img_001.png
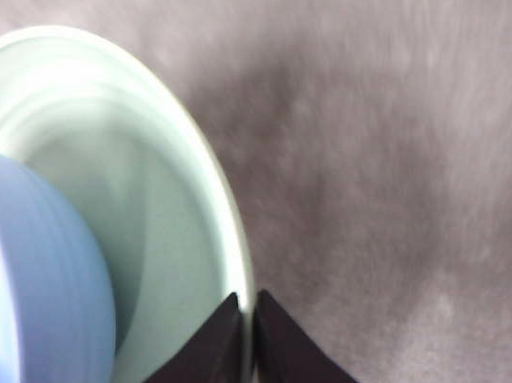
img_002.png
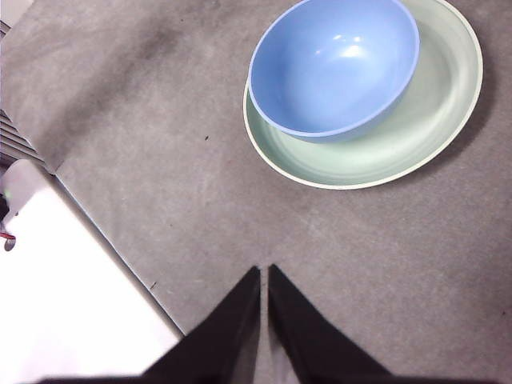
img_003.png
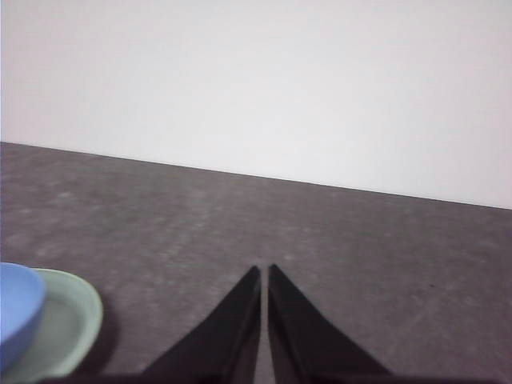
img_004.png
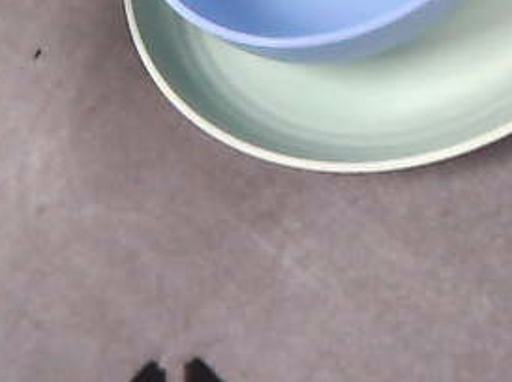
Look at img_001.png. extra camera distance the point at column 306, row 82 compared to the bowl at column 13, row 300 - 13.0 cm
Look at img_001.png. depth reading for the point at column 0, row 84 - 17.8 cm
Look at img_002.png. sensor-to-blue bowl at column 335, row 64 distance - 34.2 cm
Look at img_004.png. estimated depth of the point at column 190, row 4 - 30.3 cm
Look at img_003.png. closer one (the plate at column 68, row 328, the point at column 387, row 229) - The plate at column 68, row 328
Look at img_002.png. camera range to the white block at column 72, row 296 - 38.1 cm
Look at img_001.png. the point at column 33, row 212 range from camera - 12.3 cm
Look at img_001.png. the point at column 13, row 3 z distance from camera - 43.6 cm
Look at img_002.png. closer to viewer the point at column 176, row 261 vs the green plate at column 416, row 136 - The green plate at column 416, row 136
